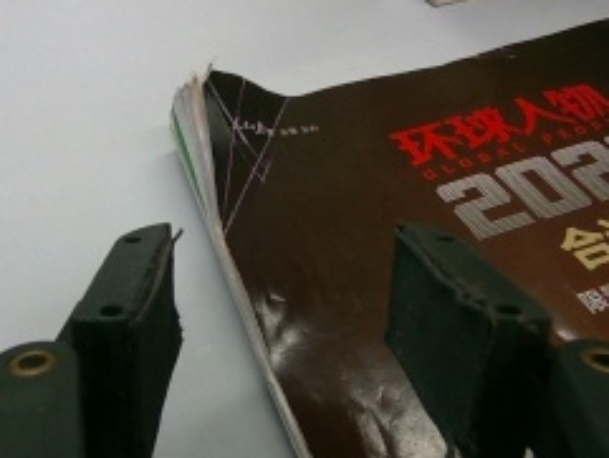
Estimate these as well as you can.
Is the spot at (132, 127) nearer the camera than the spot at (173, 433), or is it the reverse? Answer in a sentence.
It looks like the spot at (173, 433) is nearer.
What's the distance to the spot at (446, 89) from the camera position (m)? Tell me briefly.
Close to 0.204 m.
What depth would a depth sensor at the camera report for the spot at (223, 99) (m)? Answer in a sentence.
The camera is 0.168 m from the spot at (223, 99).
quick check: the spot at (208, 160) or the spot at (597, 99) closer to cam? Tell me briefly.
Looks like the spot at (208, 160).
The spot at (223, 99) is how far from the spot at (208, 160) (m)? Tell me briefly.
Close to 0.027 m.
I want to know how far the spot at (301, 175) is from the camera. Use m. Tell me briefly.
Depth: 0.168 m.
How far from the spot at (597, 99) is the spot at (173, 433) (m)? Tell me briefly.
Roughly 0.176 m in a straight line.
